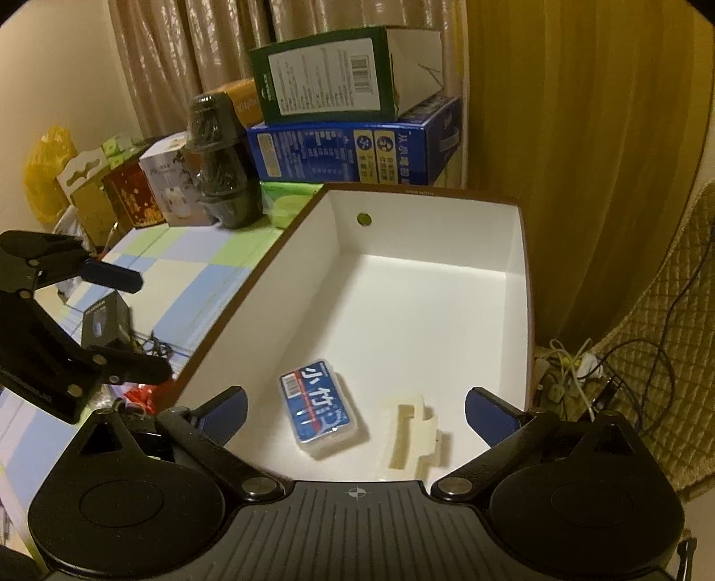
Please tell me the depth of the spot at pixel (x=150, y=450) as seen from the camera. Close to 7.2 cm.
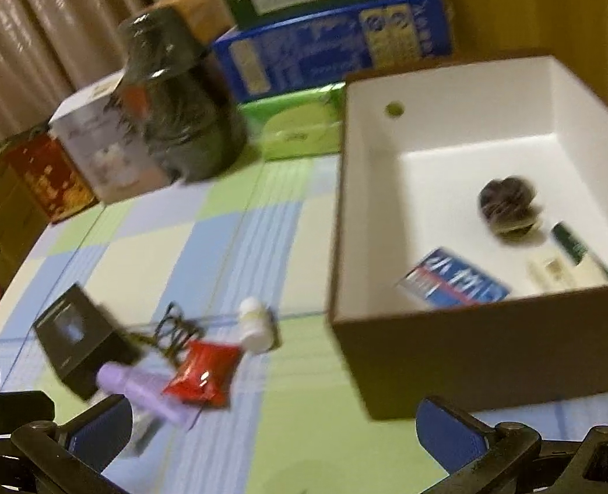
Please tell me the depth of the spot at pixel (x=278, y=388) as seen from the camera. Close to 32.3 cm.
